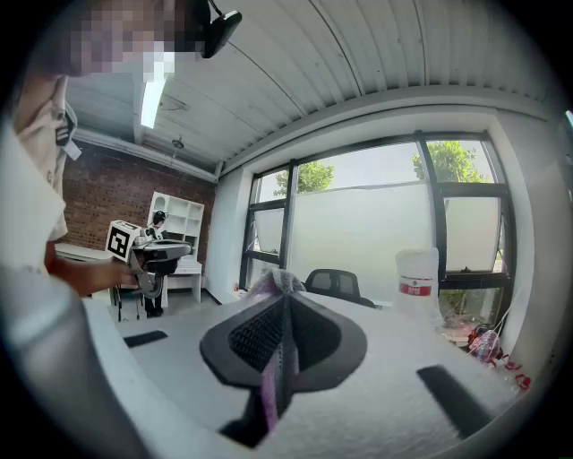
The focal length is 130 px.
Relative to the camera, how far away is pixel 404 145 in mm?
1133

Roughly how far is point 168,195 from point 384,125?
3423 mm

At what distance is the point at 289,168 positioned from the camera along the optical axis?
1997 mm

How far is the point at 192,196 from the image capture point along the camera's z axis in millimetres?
2639

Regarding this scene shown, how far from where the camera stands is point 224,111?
1389 millimetres

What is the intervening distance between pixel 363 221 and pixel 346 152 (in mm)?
934

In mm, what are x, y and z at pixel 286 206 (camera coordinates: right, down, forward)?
(-14, -269, 1902)

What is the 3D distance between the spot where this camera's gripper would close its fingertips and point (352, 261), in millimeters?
1476

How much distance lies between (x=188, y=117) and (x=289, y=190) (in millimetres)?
1890

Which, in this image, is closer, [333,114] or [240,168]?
[333,114]

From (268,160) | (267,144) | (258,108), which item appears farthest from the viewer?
(268,160)

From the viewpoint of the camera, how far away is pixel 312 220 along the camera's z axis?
1738mm

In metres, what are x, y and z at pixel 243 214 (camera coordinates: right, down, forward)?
(-0.820, -0.199, 2.402)

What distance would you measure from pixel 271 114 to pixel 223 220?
2024 millimetres

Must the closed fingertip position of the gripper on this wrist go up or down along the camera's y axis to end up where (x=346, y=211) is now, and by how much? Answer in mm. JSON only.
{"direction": "up", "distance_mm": 219}

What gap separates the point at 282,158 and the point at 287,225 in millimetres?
1071

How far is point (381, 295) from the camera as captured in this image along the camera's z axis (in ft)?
3.64

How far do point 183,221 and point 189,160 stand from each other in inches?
56.73

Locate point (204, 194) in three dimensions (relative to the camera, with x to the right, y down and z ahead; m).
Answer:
(-1.961, -0.741, 2.854)

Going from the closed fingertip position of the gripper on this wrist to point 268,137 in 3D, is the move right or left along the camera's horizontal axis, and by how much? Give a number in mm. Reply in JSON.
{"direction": "left", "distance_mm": 298}

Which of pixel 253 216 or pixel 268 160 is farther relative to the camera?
pixel 253 216

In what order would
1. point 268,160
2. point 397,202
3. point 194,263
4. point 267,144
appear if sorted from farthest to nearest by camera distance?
point 194,263 > point 268,160 > point 267,144 > point 397,202

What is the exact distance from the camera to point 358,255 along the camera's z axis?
1.33m

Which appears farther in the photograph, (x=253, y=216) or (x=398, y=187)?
(x=253, y=216)

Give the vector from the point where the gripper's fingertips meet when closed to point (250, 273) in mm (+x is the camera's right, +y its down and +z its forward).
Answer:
(-709, 865, 2335)

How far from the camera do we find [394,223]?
1144 mm

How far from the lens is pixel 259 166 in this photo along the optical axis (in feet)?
7.51
